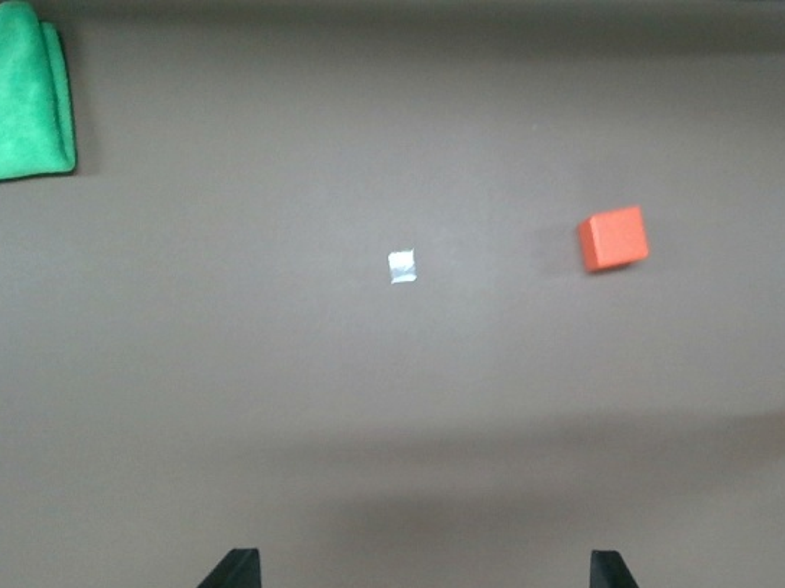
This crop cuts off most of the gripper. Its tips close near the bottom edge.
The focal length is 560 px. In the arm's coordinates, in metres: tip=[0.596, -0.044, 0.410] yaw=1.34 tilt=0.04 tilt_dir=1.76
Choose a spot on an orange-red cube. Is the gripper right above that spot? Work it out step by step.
Orange-red cube: pixel (612, 237)
Spot straight below the gripper: (439, 383)
Error right in the picture ≈ 0.169 m
Error up in the picture ≈ 0.141 m
Picture right, in the arm's axes = (cos(yaw), sin(yaw)) = (cos(1.34), sin(1.34)) = (0.229, 0.973)
Picture up, in the arm's axes = (-sin(yaw), cos(yaw)) = (-0.973, 0.229)
Move = error right × picture right + error up × picture up = 0.169 × (0.229, 0.973) + 0.141 × (-0.973, 0.229) = (-0.098, 0.197) m
Target = tip + move = (0.596, -0.044) + (-0.098, 0.197) = (0.498, 0.153) m
Length of the move = √((-0.098)² + 0.197²) = 0.220 m
Lined up (within 0.02 m)? 0.220 ≥ 0.02, so no
